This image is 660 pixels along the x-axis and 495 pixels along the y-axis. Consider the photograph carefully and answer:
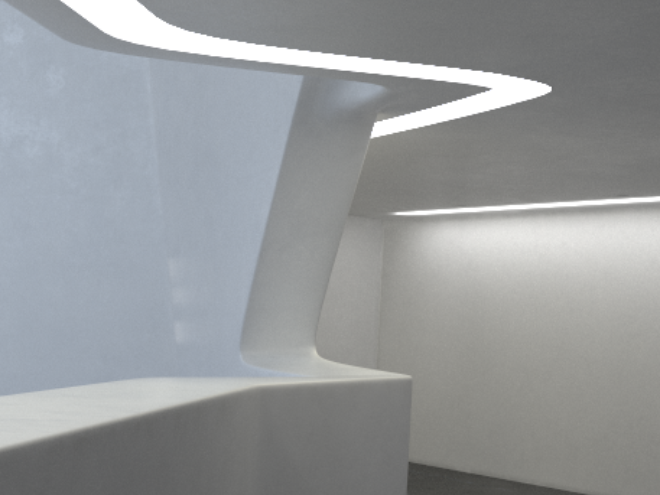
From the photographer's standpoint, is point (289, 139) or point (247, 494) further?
point (289, 139)

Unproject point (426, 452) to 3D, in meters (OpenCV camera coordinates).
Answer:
(1.49, 3.17, 19.77)

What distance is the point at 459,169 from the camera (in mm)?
14240

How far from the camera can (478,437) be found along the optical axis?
18.9 metres

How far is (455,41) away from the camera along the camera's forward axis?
784cm

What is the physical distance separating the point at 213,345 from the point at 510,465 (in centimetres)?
711

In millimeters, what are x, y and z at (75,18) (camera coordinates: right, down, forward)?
(-1416, -1276, 7129)

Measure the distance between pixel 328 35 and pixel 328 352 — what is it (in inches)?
512

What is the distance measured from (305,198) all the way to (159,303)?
3.48 metres

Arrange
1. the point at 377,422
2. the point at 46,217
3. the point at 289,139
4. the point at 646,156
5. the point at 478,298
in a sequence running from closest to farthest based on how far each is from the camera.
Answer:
1. the point at 377,422
2. the point at 289,139
3. the point at 646,156
4. the point at 46,217
5. the point at 478,298

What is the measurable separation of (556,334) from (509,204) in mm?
1945

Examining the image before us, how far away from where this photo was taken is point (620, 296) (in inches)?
673

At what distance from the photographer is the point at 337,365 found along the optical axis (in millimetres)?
11303

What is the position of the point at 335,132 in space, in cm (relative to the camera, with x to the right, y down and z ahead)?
(4, -96, 1080)

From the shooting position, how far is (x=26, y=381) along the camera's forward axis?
14.8 metres

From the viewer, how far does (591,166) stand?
13.4m

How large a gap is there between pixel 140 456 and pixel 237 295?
6.59 meters

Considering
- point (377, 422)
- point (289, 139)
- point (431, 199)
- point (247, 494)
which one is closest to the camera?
point (247, 494)

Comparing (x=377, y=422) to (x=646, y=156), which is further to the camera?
(x=646, y=156)

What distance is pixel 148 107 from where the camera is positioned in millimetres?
14295

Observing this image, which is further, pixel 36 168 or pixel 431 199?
pixel 431 199

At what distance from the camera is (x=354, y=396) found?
941 centimetres

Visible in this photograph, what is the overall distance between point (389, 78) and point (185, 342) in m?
5.41
